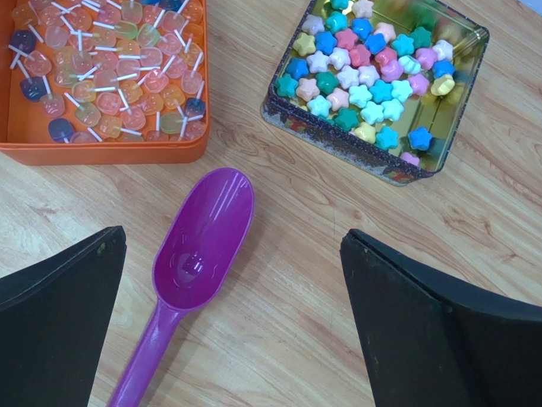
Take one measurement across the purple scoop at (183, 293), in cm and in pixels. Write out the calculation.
Actual span ≈ 4.9 cm
Edges: (152, 277), (205, 304)
Span in pixels = √((205 - 152)² + (304 - 277)²) = 59 px
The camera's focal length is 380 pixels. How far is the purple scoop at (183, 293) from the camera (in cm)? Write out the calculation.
Depth = focal length · actual span / span in pixels = 380 · 4.9 / 59 = 31.6 cm
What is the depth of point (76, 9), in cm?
37.2
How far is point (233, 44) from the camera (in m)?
0.396
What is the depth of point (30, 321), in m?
0.082
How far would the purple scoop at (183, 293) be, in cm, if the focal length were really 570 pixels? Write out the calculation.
Depth = focal length · actual span / span in pixels = 570 · 4.9 / 59 = 47.3 cm
